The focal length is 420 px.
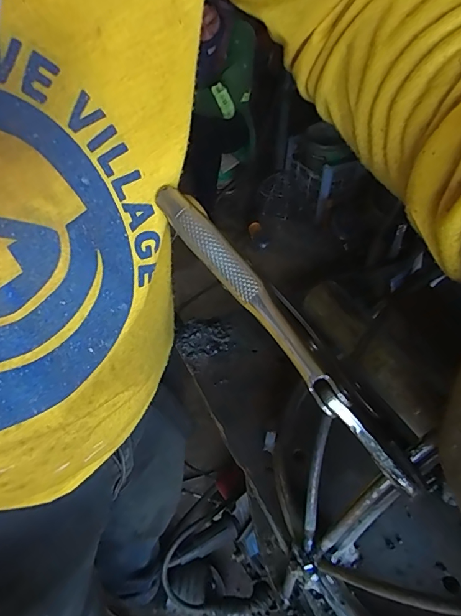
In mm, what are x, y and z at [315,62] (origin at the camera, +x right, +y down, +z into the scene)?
(44, -127, 218)

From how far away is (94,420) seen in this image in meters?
0.237

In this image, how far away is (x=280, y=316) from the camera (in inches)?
7.28

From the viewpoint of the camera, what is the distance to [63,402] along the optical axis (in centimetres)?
20.0

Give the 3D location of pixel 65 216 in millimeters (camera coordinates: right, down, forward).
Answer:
(-69, -38, 176)

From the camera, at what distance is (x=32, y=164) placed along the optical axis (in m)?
0.160

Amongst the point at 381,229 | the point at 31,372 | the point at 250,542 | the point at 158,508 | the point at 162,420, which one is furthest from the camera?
the point at 381,229

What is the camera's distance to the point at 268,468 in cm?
25.7

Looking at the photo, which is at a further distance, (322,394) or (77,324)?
(77,324)

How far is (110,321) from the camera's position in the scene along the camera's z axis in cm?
20.4

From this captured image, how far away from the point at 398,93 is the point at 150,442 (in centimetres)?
39.0

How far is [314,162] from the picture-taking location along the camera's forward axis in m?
1.743

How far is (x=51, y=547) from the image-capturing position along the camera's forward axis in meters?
0.360

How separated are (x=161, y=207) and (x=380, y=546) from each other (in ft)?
0.691

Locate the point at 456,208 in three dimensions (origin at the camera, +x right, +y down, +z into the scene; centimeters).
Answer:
(7.3, -3.2, 13.6)

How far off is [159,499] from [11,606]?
0.750 ft

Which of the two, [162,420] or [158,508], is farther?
[158,508]

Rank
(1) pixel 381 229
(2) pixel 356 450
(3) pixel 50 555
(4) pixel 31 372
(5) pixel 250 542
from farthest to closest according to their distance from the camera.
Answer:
(1) pixel 381 229 → (5) pixel 250 542 → (3) pixel 50 555 → (2) pixel 356 450 → (4) pixel 31 372

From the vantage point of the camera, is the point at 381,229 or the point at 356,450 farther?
the point at 381,229

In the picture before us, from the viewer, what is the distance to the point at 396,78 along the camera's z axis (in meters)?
0.173

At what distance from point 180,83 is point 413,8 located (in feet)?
0.324

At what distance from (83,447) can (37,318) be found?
9.6 cm

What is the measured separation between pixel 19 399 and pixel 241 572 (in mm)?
926
